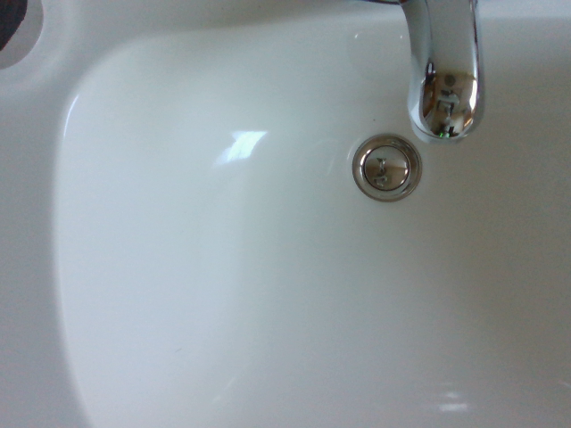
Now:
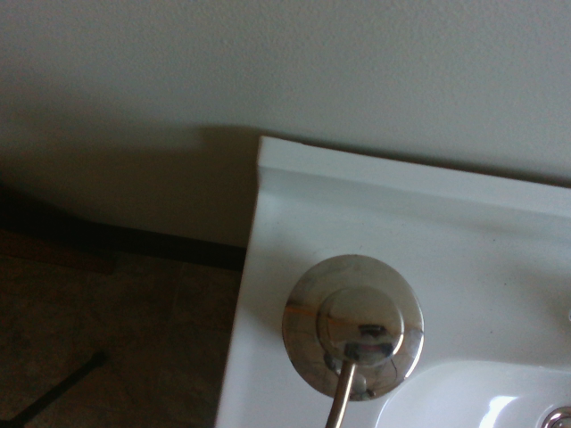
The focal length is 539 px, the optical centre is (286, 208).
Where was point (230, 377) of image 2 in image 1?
out of view
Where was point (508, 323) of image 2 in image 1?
out of view
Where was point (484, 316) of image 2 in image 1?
out of view
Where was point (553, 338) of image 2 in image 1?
out of view
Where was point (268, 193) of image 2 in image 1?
out of view
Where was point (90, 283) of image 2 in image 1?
out of view
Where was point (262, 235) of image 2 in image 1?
out of view
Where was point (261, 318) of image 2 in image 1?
out of view
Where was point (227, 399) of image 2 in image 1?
out of view
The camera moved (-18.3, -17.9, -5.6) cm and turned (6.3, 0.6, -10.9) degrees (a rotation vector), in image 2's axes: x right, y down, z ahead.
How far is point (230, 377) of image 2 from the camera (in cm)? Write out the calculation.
Same point in image 1: out of view, so can't triangulate
Depth ≈ 35.6 cm
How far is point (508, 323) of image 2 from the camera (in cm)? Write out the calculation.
Same point in image 1: out of view, so can't triangulate
Depth ≈ 37.0 cm
